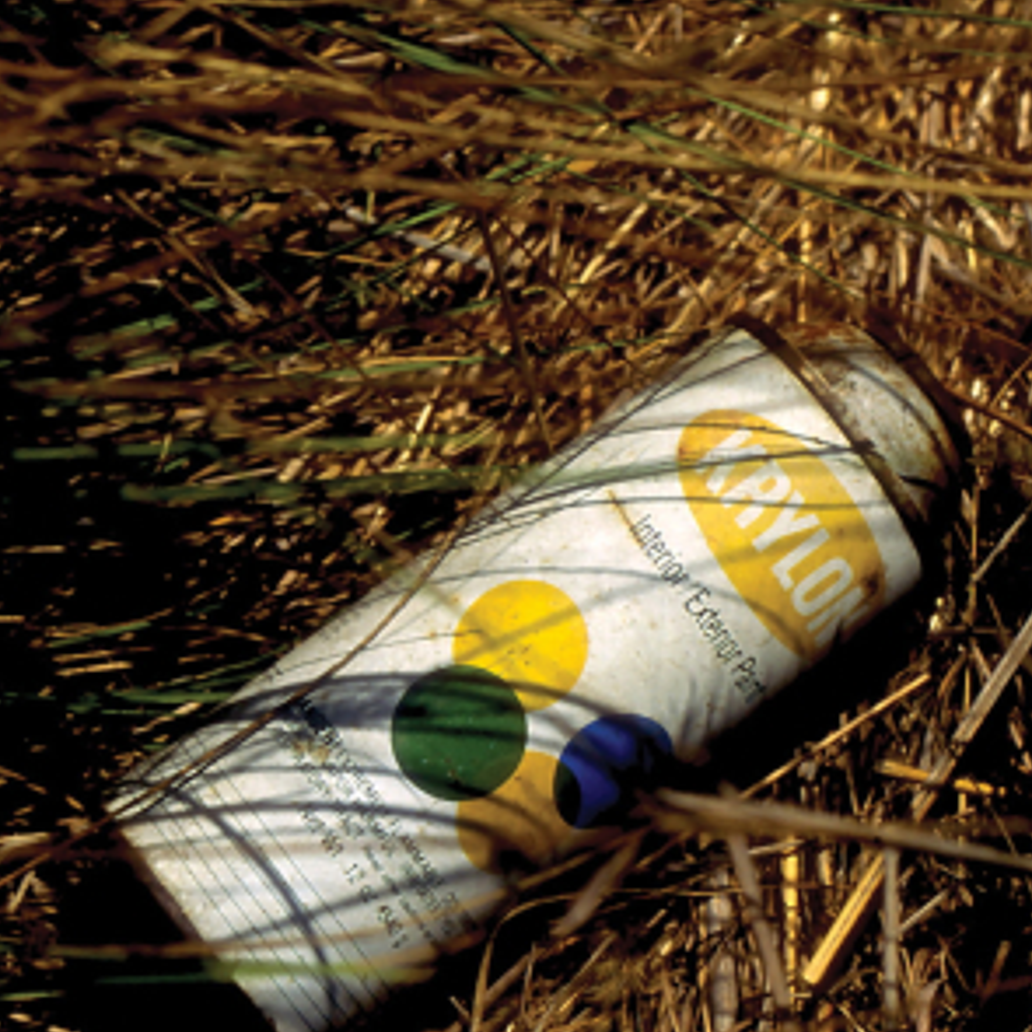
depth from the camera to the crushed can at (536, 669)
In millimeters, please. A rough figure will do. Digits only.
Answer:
285
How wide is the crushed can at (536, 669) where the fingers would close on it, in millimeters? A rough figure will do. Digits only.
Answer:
57
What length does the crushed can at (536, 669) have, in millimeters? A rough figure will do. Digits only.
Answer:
185
